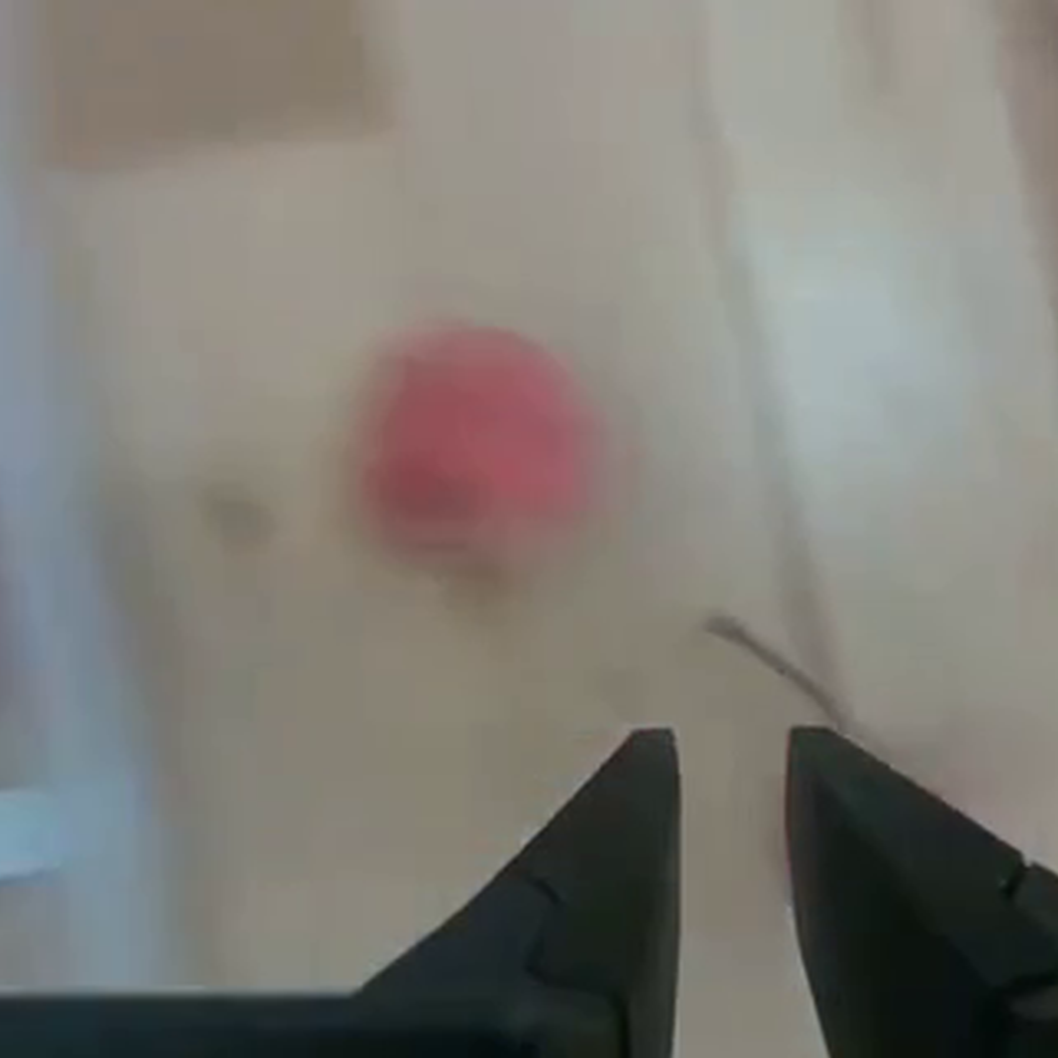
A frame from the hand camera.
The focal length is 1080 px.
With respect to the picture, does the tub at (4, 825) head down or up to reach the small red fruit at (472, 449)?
Up.

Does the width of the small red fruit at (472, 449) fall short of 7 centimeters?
Yes.

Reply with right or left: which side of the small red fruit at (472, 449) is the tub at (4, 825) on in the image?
Left.

